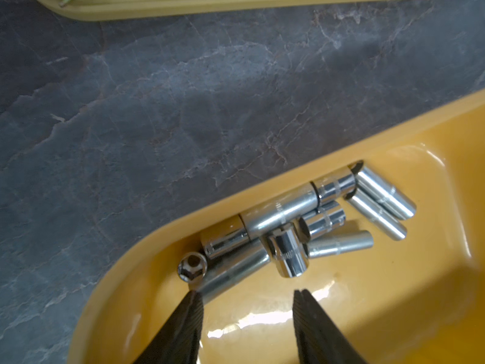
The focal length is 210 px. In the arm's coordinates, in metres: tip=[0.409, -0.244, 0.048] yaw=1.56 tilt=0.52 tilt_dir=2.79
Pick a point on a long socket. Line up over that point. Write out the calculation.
Long socket: pixel (235, 270)
Where the gripper would land: (240, 280)
Error right in the image ≈ -0.003 m
Error up in the image ≈ 0.006 m
Image right, in the arm's axes = (cos(yaw), sin(yaw)) = (cos(1.56), sin(1.56)) = (0.011, 1.000)
Image up, in the arm's axes = (-sin(yaw), cos(yaw)) = (-1.000, 0.011)
Move = error right · image right + error up · image up = -0.003 · (0.011, 1.000) + 0.006 · (-1.000, 0.011) = (-0.006, -0.003) m
New position = tip + move = (0.409, -0.244) + (-0.006, -0.003) = (0.403, -0.247) m
Length of the move = √((-0.006)² + (-0.003)²) = 0.007 m
Lined up before moving (within 0.02 m)? 0.007 < 0.02, so yes
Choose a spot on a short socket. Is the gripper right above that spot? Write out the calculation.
Short socket: pixel (289, 254)
Where the gripper would land: (240, 280)
Error right in the image ≈ 0.028 m
Error up in the image ≈ 0.012 m
Image right, in the arm's axes = (cos(yaw), sin(yaw)) = (cos(1.56), sin(1.56)) = (0.011, 1.000)
Image up, in the arm's axes = (-sin(yaw), cos(yaw)) = (-1.000, 0.011)
Move = error right · image right + error up · image up = 0.028 · (0.011, 1.000) + 0.012 · (-1.000, 0.011) = (-0.012, 0.028) m
New position = tip + move = (0.409, -0.244) + (-0.012, 0.028) = (0.397, -0.216) m
Length of the move = √((-0.012)² + 0.028²) = 0.030 m
Lined up (within 0.02 m)? 0.030 ≥ 0.02, so no
